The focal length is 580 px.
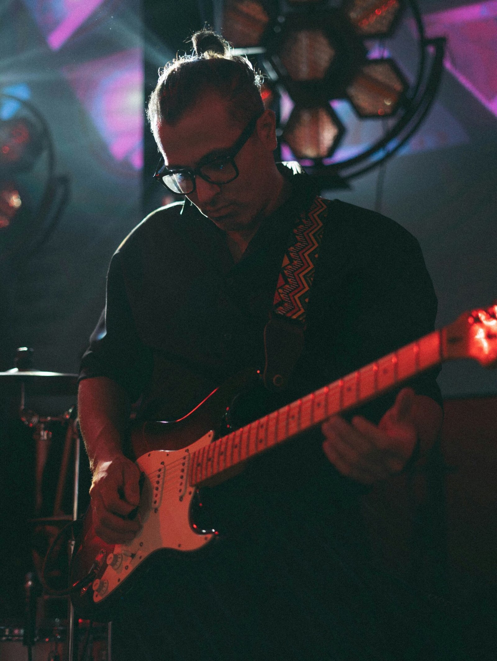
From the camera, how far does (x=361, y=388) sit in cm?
88

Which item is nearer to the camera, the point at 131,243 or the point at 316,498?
the point at 316,498

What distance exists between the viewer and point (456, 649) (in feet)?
3.40

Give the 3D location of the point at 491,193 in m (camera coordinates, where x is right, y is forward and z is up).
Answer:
(1.14, 2.73, 0.64)

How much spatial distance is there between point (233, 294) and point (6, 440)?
1.78 metres

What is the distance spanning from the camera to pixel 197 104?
1.32m

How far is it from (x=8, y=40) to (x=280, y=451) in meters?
3.83

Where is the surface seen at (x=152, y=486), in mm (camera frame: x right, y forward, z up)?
(-210, 1271, -341)

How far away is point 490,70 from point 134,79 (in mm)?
2158

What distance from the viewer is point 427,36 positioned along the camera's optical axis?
288 centimetres

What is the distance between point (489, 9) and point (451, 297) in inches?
54.1

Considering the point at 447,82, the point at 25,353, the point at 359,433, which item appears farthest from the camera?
the point at 447,82

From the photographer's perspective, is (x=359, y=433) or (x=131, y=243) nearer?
(x=359, y=433)

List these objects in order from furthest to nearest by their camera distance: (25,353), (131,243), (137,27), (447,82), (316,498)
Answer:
(137,27) > (447,82) > (25,353) > (131,243) > (316,498)

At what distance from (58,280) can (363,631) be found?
10.1 ft

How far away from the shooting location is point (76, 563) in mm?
1368

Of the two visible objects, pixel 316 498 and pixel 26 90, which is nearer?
pixel 316 498

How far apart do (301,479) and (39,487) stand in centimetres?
146

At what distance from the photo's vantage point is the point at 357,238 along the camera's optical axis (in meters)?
1.34

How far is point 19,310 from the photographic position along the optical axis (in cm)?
360

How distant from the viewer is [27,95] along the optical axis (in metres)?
3.85

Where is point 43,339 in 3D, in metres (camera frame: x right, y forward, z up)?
(-1.26, 3.56, -0.06)

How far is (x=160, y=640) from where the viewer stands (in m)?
1.22
